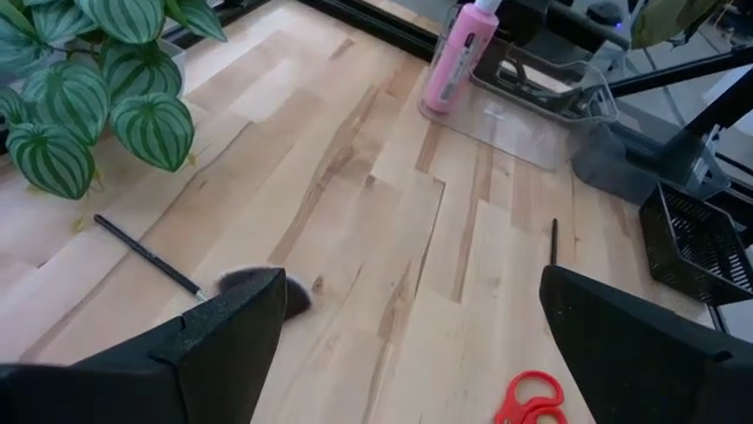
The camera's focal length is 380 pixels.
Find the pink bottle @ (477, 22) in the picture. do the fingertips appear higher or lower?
lower
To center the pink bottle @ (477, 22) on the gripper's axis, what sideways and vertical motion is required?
0.105 metres to the right and 0.118 metres up
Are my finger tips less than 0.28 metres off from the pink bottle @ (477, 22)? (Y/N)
N
